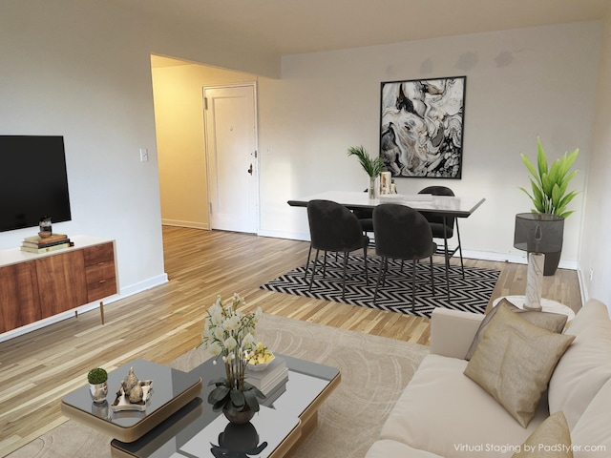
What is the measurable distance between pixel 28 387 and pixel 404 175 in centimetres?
454

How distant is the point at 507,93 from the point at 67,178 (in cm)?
456

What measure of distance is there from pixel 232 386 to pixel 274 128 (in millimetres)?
5258

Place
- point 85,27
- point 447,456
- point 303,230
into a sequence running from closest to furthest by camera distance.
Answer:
point 447,456
point 85,27
point 303,230

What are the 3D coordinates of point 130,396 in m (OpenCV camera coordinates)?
(-0.72, 0.69, 1.88)

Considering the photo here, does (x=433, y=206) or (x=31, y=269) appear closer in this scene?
(x=31, y=269)

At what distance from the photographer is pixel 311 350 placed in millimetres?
3193

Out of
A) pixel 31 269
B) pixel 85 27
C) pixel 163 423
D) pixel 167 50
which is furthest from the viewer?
pixel 167 50

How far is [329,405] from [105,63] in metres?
3.34

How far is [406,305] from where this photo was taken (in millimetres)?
4008

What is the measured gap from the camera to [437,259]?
5.54 meters

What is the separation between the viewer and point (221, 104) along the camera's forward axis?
274 inches

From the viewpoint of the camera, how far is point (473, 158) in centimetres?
544

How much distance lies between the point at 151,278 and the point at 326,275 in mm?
1795

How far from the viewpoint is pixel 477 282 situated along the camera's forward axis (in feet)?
15.0

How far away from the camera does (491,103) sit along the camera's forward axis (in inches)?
206

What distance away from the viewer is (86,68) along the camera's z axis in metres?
3.79

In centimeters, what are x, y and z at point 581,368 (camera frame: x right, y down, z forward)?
(89, 45, 147)

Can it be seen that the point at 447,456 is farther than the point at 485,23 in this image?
No

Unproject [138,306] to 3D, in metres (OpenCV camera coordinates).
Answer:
(-1.47, 0.69, 4.05)

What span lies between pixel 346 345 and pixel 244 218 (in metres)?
4.19

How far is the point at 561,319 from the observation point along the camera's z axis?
1827 mm

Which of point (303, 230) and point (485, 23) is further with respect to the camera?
point (303, 230)
